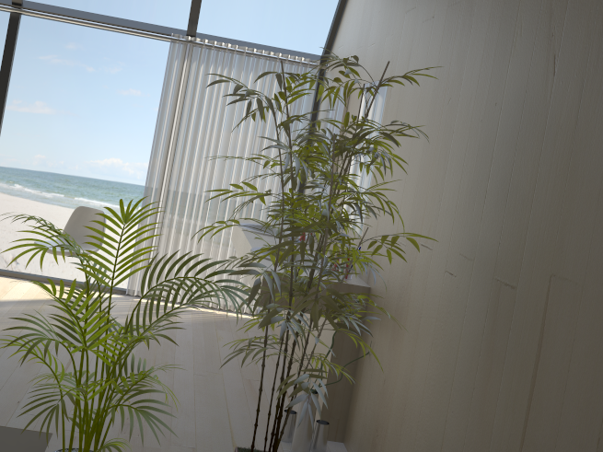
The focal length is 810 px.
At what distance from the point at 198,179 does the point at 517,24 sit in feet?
13.0

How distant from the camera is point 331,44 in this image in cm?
634

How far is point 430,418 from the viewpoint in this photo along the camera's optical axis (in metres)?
2.99

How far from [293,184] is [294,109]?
146 inches

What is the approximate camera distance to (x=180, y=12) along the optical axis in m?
16.2

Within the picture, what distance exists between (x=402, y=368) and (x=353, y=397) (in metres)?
0.75

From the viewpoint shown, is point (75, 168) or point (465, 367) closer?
point (465, 367)

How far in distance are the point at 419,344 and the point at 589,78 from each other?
1.38 m

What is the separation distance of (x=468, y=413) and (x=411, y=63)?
6.20ft

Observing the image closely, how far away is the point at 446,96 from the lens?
3.34m

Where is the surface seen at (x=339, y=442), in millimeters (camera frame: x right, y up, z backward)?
(181, -1051, -4138)

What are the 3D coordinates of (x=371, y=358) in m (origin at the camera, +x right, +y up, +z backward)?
(0.32, -0.61, -3.86)

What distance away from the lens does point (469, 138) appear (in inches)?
118

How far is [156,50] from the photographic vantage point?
16.2 meters

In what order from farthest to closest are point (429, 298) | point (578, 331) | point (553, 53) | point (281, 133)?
point (281, 133) → point (429, 298) → point (553, 53) → point (578, 331)

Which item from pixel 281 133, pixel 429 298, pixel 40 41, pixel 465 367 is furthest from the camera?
pixel 40 41

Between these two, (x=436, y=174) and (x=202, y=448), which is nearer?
(x=436, y=174)

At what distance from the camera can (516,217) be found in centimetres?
250

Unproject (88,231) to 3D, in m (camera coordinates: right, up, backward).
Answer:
(-1.60, -0.04, -6.08)

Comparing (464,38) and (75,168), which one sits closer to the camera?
(464,38)

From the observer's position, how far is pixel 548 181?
2.32 m

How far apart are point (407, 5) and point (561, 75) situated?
6.57 feet

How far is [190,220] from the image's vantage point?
6.37m
